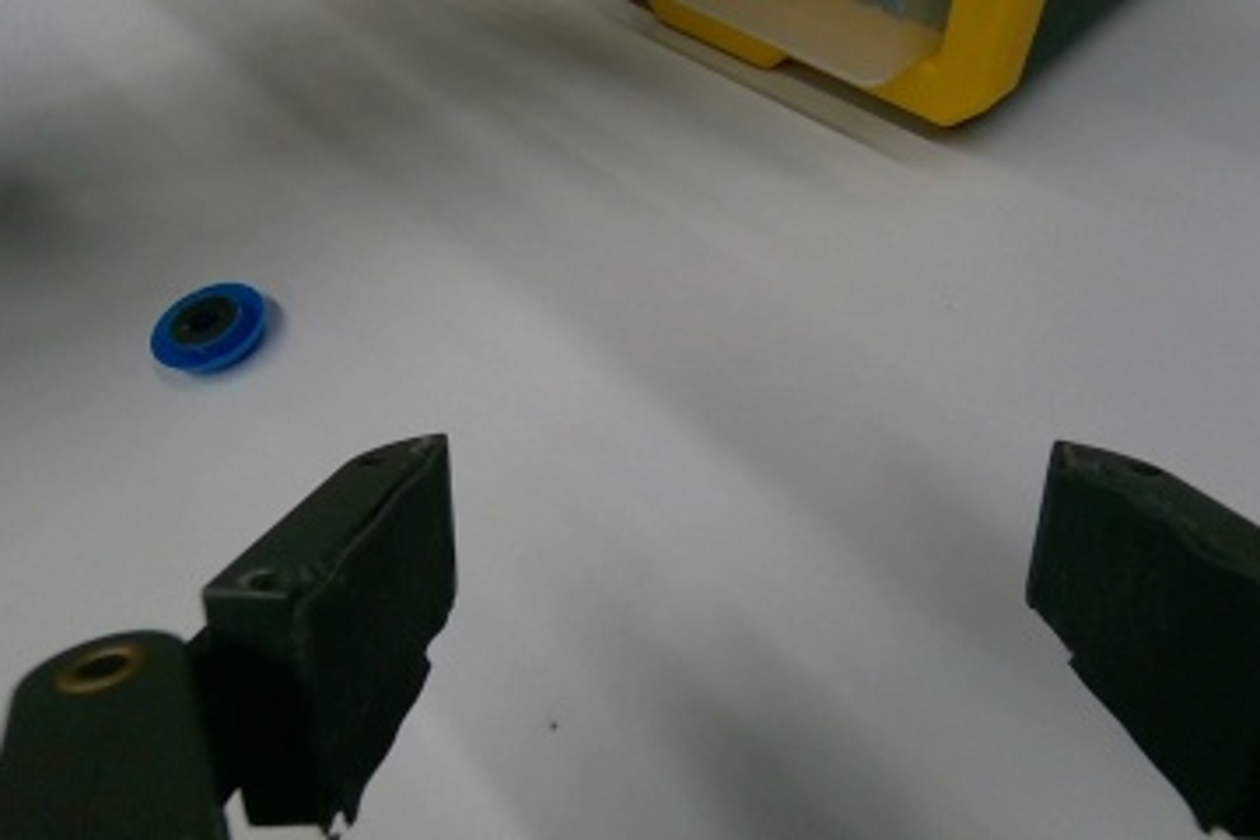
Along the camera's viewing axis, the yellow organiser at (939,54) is 8.1in out.
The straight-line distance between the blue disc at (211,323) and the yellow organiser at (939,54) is 8.2in.
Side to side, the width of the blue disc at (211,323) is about 1.1in.
